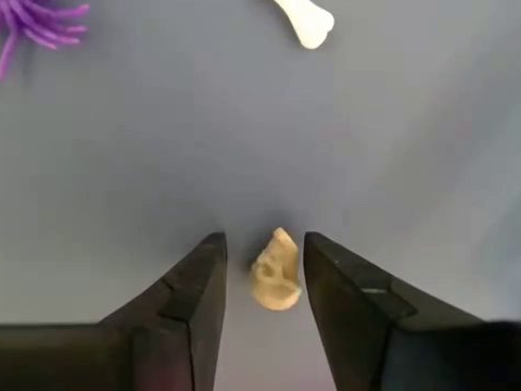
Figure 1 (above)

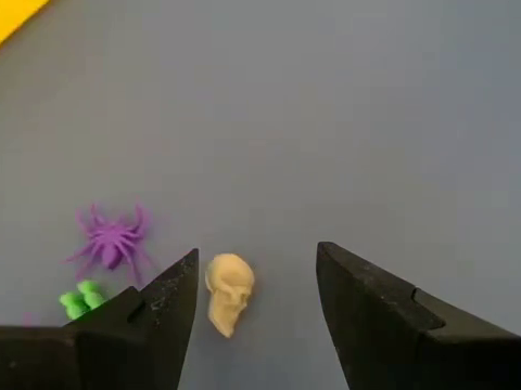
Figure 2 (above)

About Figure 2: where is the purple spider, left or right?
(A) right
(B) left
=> (B) left
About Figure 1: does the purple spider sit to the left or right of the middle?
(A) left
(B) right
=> (A) left
